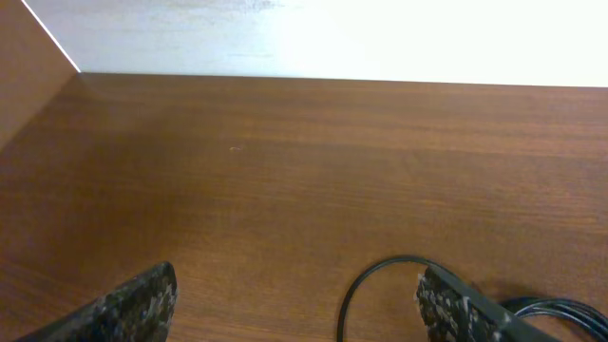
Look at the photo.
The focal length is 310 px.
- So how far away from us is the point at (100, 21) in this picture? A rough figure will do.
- ~50 cm
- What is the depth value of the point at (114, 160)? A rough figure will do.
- ~45 cm
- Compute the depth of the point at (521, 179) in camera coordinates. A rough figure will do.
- ~38 cm
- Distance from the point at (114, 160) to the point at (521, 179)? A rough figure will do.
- ~55 cm
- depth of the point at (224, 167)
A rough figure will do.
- ~43 cm
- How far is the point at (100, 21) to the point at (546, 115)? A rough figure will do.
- ~71 cm
